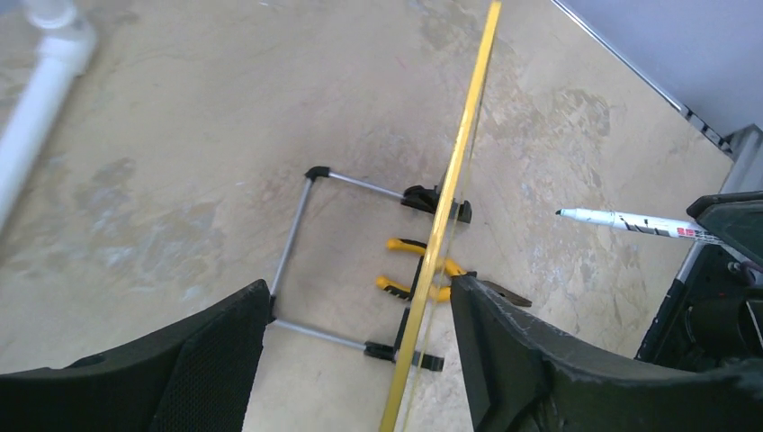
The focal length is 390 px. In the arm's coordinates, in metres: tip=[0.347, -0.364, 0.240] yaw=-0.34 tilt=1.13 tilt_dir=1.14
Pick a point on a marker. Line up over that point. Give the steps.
Marker: pixel (630, 220)
Spot straight below the gripper: (332, 310)
Offset right in the image: about 0.158 m
Offset up in the image: about 0.043 m
Image right, in the arm's axes = (cos(yaw), sin(yaw)) = (cos(-0.34), sin(-0.34)) = (0.943, -0.333)
Image up, in the arm's axes = (-sin(yaw), cos(yaw)) = (0.333, 0.943)
Move = offset right * image right + offset up * image up = 0.158 * (0.943, -0.333) + 0.043 * (0.333, 0.943) = (0.163, -0.012) m
New position = tip + move = (0.347, -0.364) + (0.163, -0.012) = (0.510, -0.376) m
Length of the move = sqrt(0.163^2 + (-0.012)^2) = 0.163 m
Already lined up (within 0.02 m)? 0.163 >= 0.02, so no
